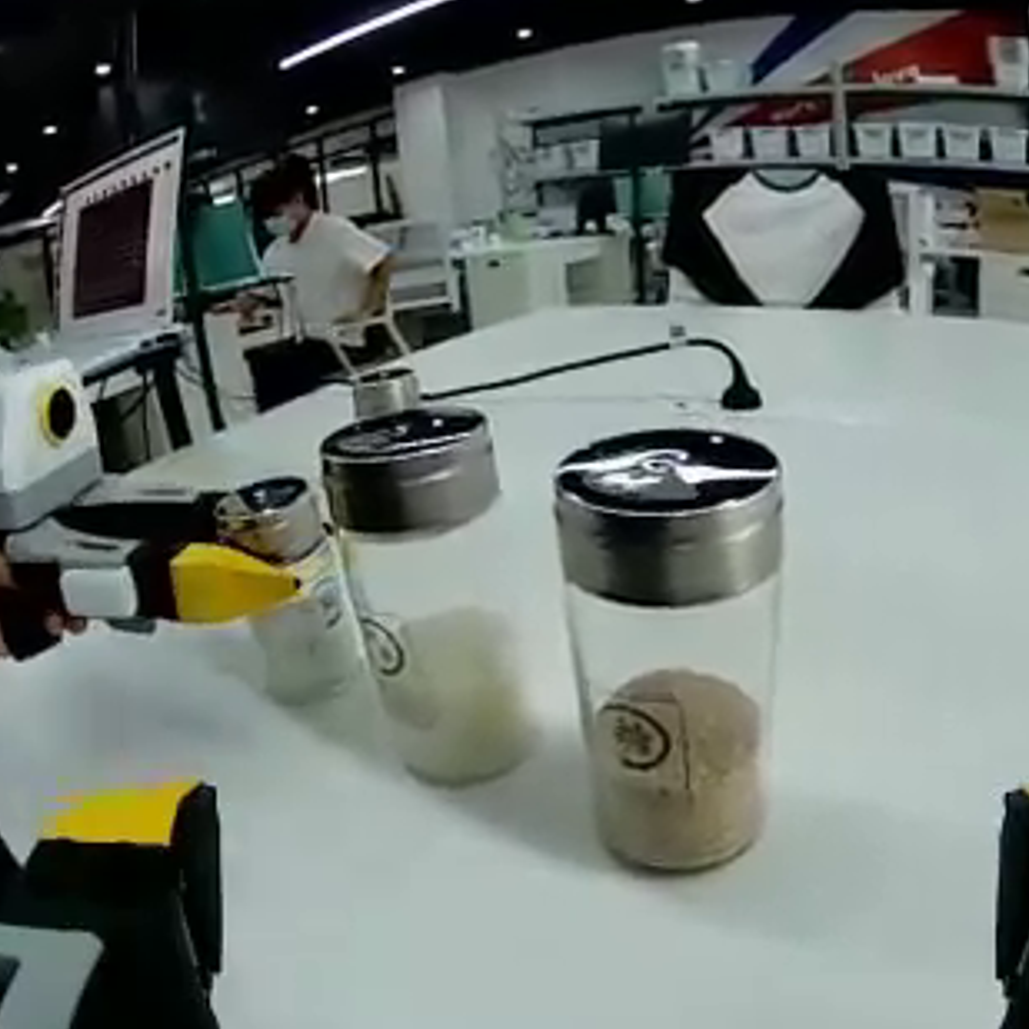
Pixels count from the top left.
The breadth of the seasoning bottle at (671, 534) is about 0.048 m.
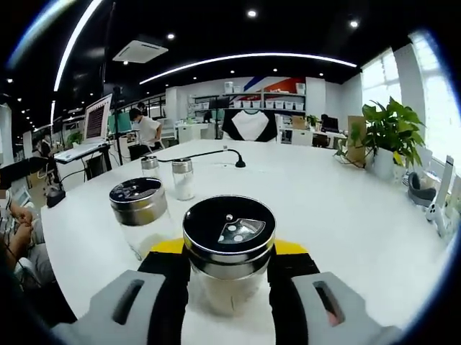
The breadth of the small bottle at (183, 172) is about 0.041 m.
